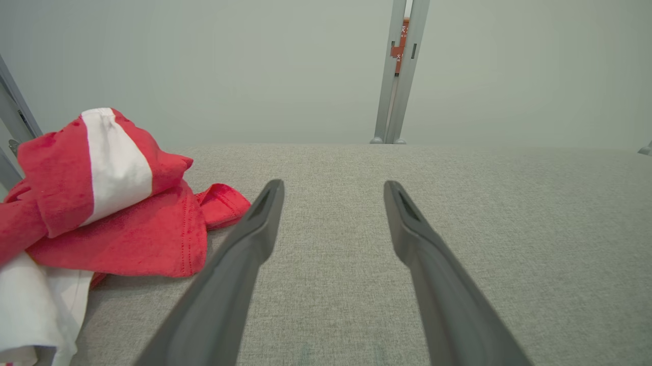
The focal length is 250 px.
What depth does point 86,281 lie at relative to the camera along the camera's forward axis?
0.571ft

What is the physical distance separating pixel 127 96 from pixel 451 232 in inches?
31.86

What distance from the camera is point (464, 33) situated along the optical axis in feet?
1.952

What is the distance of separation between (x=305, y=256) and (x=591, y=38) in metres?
0.912

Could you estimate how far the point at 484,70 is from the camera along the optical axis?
644 millimetres

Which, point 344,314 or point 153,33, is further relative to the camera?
point 153,33

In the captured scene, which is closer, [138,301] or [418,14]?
[138,301]

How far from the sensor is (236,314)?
63mm

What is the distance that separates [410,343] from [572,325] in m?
0.130

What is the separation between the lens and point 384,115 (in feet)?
2.327

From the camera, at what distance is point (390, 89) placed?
2.200 feet

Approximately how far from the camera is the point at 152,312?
7.07 inches

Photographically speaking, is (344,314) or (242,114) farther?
(242,114)

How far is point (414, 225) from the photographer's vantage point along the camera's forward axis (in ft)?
0.263

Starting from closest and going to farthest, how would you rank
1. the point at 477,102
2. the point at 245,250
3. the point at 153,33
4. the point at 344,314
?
the point at 245,250 → the point at 344,314 → the point at 153,33 → the point at 477,102

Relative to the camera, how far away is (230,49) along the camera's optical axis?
599mm

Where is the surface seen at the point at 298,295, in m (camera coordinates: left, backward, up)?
(0.022, -0.193, -0.095)

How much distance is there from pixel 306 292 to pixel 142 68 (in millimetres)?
706

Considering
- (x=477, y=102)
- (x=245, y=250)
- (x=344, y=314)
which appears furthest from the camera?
(x=477, y=102)

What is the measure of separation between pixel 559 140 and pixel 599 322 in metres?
0.824

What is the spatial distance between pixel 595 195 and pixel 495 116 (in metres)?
0.468

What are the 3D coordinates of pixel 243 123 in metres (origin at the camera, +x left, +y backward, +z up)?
(0.235, -0.704, 0.144)

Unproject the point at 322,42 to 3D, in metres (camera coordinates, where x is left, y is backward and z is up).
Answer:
(0.010, -0.601, 0.321)
